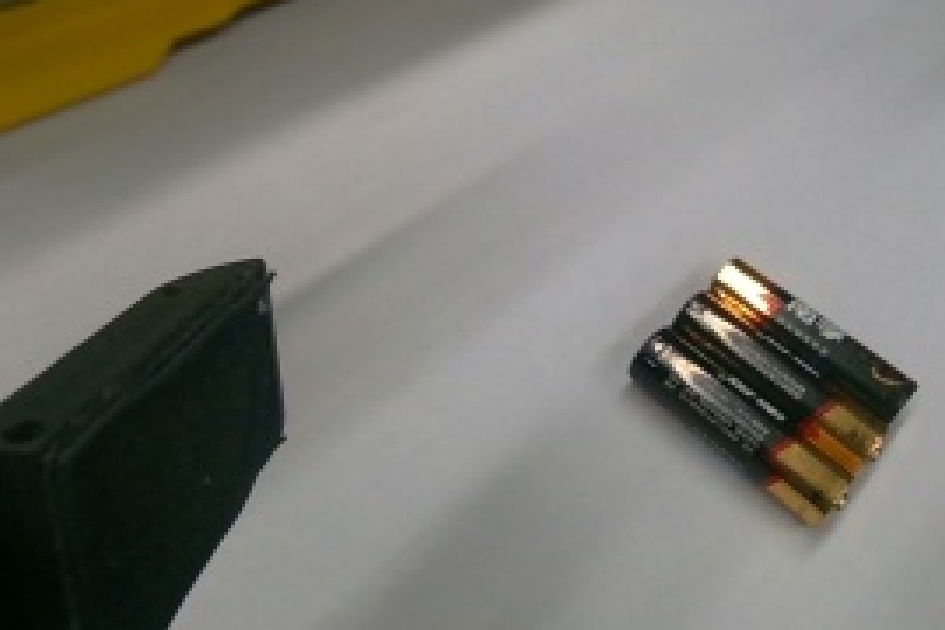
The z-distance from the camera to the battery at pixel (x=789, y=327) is 7 in.
